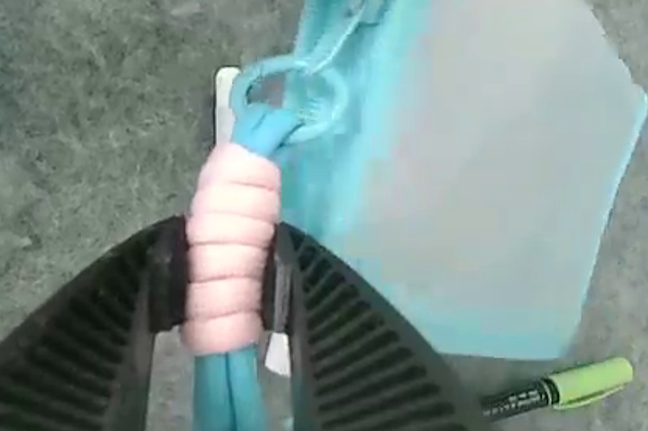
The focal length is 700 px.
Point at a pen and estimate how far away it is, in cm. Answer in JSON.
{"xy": [569, 388], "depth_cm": 30.3}
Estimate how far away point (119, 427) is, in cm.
8.7
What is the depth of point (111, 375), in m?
0.09
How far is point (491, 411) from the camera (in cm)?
29.7
